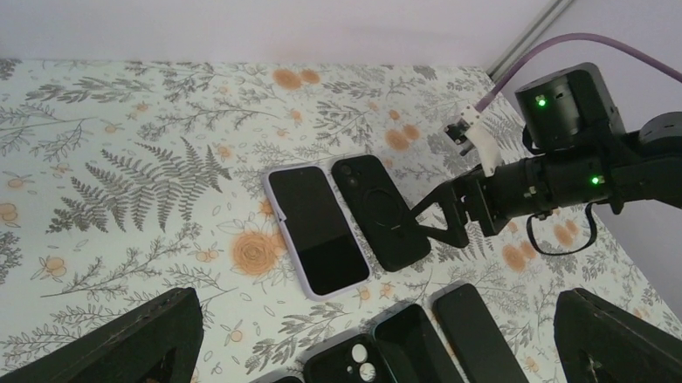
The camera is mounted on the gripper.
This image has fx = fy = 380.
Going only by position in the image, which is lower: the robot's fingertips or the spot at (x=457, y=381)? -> the spot at (x=457, y=381)
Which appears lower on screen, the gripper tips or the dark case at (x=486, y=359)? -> the dark case at (x=486, y=359)
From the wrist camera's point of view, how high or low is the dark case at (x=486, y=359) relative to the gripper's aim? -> down: 28.9 cm
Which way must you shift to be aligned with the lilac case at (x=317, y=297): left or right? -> left
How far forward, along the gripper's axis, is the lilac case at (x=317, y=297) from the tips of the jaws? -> 20.5 cm
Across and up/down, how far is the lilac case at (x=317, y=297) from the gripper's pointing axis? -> left: 5.7 cm, then down: 19.0 cm
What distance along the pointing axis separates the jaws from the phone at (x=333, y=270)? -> 23.3 cm
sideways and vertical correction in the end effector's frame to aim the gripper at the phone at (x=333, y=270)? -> left: 4.4 cm, then down: 18.0 cm
